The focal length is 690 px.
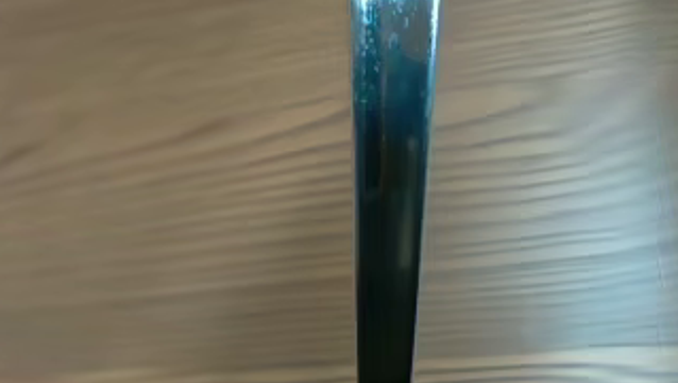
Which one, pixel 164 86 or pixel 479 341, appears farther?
pixel 164 86

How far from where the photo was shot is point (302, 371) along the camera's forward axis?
1.071ft

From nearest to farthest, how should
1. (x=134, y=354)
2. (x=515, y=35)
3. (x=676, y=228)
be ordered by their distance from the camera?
(x=676, y=228), (x=515, y=35), (x=134, y=354)

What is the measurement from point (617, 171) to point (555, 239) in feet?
0.13

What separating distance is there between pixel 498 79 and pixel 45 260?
9.70 inches

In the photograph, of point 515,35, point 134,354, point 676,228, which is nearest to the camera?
point 676,228

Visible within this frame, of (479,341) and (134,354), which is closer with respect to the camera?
(479,341)

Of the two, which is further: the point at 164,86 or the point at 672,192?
the point at 164,86

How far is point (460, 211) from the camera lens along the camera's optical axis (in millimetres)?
316

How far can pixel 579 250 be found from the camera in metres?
0.30

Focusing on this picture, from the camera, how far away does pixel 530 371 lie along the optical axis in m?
0.30

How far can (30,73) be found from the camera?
381 mm

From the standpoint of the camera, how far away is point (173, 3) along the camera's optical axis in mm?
364

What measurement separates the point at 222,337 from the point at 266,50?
5.61 inches

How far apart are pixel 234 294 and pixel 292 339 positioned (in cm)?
3.6

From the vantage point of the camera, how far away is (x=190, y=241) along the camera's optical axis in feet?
1.14

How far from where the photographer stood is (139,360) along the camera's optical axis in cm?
34.7

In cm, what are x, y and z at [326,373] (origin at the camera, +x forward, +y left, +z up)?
(32.4, 0.5, -8.5)

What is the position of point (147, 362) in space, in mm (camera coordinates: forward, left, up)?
(346, 93, -84)

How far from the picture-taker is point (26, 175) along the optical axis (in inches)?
14.74

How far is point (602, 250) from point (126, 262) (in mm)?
230

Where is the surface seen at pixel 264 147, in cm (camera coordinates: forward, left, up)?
(34.3, 3.6, 2.1)

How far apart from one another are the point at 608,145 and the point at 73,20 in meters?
0.28
